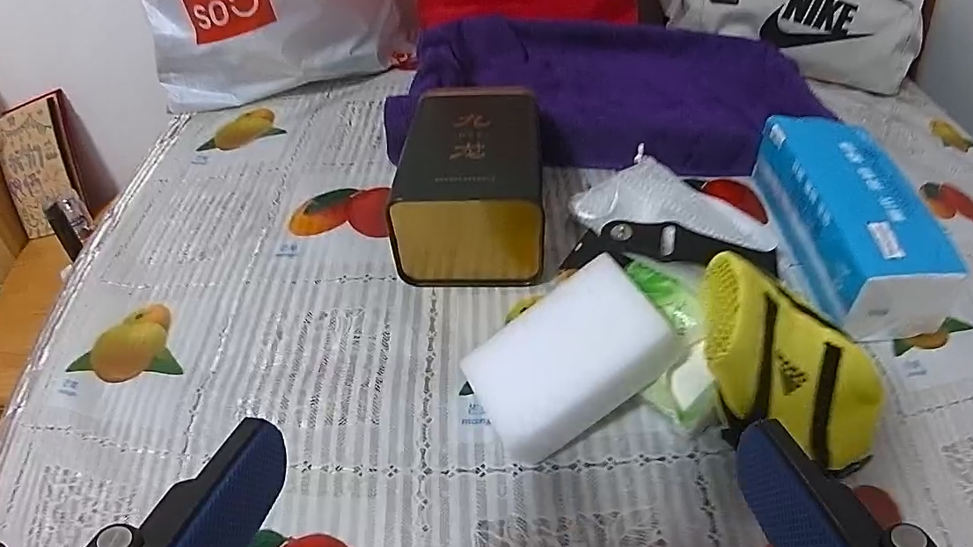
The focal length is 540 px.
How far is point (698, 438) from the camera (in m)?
0.230
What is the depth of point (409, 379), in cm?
25.8
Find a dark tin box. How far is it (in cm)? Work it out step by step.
Position in the image: (470, 186)
Opposite edges: (391, 187), (543, 187)
Size in the image = 543 − 391 = 152 px
True size ≈ 7.7 cm
Depth = focal length × true size ÷ size in the image = 540 × 7.7 ÷ 152 = 27.4 cm
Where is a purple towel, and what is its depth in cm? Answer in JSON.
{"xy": [610, 90], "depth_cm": 46.0}
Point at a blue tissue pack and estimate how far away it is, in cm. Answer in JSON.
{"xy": [857, 213], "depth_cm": 25.9}
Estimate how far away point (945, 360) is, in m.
0.249
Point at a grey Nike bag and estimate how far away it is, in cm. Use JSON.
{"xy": [795, 10], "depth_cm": 46.6}
